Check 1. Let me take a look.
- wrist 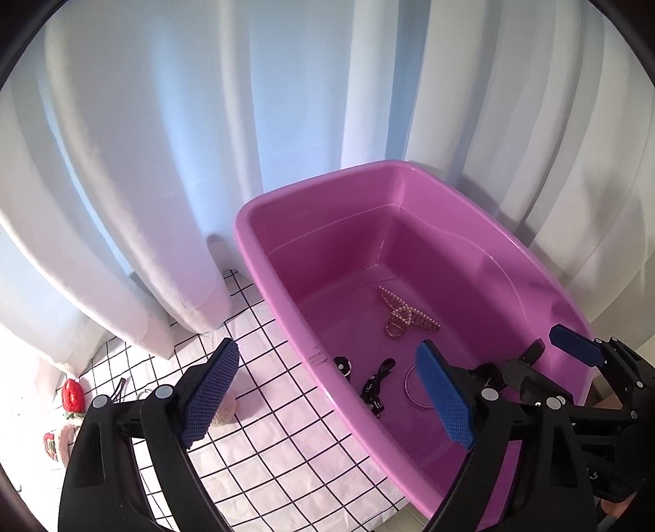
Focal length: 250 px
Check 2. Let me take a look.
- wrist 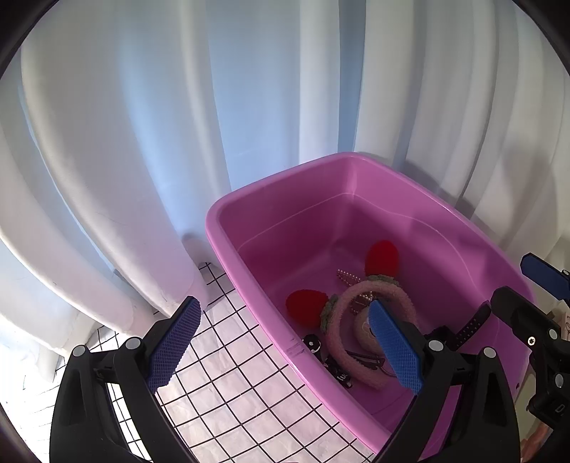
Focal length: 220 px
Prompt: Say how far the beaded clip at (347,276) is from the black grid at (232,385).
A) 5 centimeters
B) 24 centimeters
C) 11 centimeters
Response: B

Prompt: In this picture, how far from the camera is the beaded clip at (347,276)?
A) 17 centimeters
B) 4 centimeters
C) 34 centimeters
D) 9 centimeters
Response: C

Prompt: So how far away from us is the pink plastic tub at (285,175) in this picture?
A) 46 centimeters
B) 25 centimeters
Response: B

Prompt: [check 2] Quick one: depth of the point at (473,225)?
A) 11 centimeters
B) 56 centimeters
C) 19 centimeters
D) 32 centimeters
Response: C

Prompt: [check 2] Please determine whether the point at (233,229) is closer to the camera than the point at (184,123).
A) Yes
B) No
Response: B

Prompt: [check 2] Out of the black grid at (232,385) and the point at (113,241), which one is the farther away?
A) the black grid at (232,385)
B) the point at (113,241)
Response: A

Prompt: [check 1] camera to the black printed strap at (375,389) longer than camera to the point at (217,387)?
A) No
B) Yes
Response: B

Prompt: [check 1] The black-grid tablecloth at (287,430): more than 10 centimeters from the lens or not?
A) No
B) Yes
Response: B

